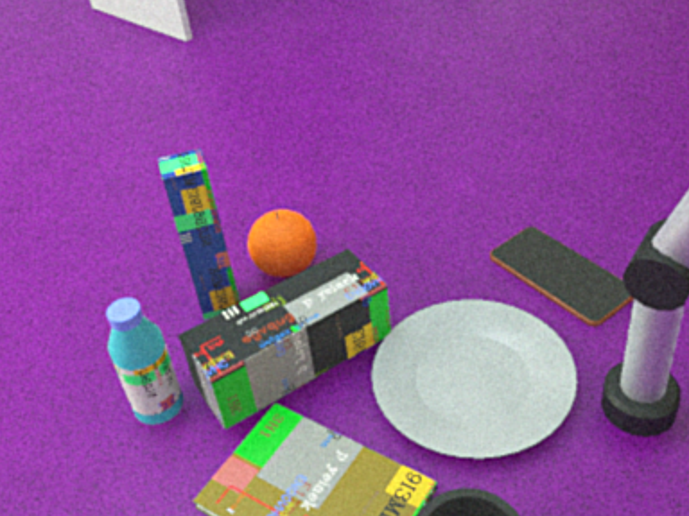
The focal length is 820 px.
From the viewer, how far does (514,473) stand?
0.75m

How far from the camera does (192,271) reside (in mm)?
887

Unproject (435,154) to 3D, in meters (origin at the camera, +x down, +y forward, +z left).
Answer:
(-0.142, 1.131, -0.125)

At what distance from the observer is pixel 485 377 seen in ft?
2.72

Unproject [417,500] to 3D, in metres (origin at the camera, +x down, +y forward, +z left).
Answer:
(0.211, 0.727, -0.063)

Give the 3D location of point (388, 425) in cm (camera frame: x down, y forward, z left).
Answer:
(16.1, 80.3, -4.2)

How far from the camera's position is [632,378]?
2.423ft

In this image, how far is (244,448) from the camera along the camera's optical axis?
78.7cm

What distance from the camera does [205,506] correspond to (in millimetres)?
745

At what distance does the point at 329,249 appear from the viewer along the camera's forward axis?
1.00 m

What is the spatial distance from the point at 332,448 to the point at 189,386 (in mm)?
180

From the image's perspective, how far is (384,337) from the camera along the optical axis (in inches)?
34.89

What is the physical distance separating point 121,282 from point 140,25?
721 millimetres

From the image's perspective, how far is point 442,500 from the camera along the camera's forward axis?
26.90 inches
